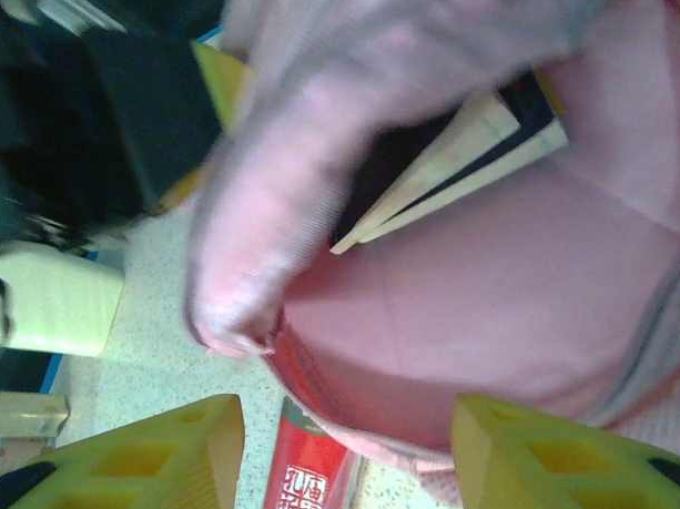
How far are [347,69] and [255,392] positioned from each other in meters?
0.30

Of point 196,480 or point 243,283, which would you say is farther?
point 243,283

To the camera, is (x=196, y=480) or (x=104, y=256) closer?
(x=196, y=480)

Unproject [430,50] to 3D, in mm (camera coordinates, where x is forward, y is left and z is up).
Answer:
(105, -22, 50)

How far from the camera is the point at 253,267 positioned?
129 mm

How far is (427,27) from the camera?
10.5 cm

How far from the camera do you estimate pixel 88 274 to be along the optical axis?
547mm

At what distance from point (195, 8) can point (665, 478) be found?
2.553 ft

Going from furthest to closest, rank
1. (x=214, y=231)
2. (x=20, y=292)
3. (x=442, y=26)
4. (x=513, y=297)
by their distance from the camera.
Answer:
(x=20, y=292), (x=513, y=297), (x=214, y=231), (x=442, y=26)

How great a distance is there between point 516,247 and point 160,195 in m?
0.17

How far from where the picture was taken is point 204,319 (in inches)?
5.66

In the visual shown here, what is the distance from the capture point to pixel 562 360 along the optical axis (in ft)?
0.64

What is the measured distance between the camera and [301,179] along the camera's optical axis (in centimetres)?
11.5

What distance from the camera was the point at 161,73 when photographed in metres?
0.14

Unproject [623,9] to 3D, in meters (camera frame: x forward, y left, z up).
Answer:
(0.204, -0.135, 0.116)

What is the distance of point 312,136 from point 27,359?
30.09 inches

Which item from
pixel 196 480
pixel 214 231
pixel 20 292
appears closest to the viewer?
pixel 196 480

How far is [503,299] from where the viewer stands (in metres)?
0.22

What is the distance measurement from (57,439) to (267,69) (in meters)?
0.63

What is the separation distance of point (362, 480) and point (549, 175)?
8.26 inches

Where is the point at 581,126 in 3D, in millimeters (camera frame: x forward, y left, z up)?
(208, -117, 62)

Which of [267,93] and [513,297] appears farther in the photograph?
[513,297]

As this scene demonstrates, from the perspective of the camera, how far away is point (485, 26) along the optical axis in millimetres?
108
